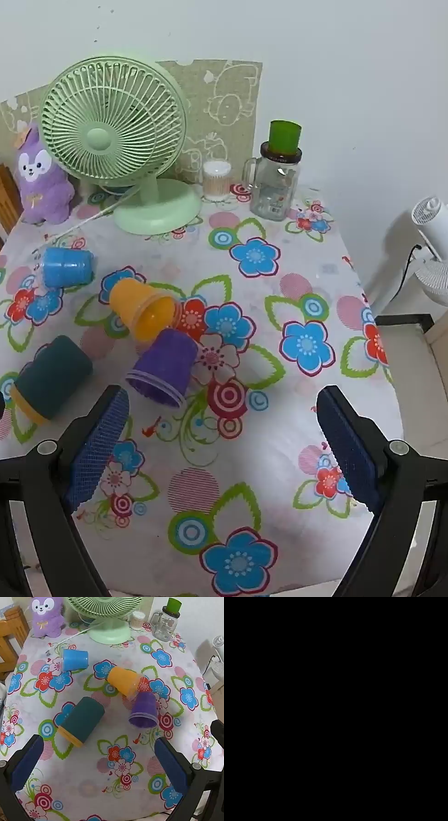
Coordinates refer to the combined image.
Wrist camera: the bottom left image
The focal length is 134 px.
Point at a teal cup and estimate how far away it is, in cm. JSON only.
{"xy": [83, 719], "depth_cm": 28.4}
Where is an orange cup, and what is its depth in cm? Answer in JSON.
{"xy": [123, 681], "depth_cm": 32.1}
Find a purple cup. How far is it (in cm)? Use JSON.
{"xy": [144, 712], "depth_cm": 27.2}
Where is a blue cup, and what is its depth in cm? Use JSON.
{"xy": [75, 660], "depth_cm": 35.9}
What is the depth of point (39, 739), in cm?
10.1
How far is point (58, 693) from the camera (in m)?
0.369
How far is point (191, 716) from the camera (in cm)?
33.7
